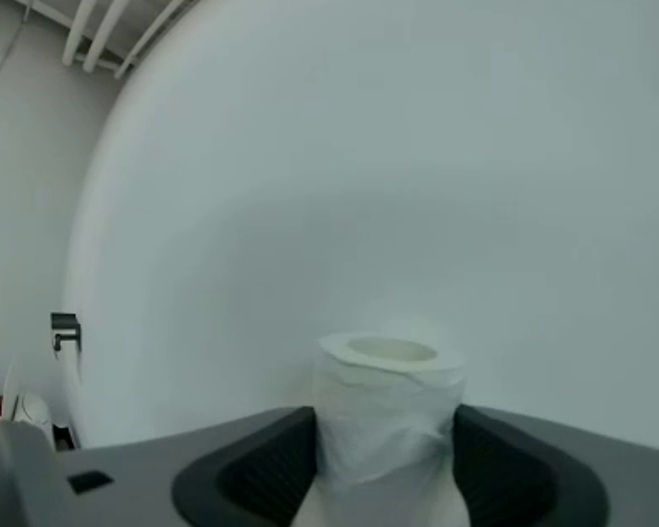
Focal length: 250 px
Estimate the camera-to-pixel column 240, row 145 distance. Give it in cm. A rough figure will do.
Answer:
approx. 25 centimetres
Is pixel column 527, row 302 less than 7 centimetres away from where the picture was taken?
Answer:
no
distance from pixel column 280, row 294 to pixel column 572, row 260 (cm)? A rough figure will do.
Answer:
approx. 18 centimetres
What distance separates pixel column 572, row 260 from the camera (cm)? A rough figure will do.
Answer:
approx. 9 centimetres
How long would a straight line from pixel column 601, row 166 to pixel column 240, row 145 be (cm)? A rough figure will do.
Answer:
approx. 29 centimetres
